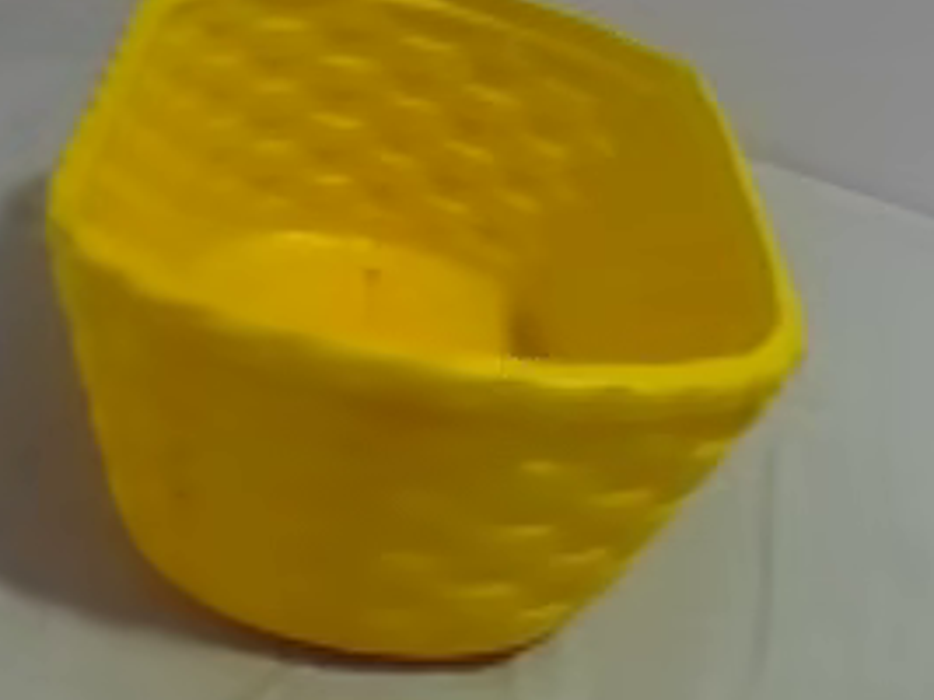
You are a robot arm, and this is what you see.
[request] The yellow basket at (432, 299) — how wide is it in reality?
[reply] 7 in
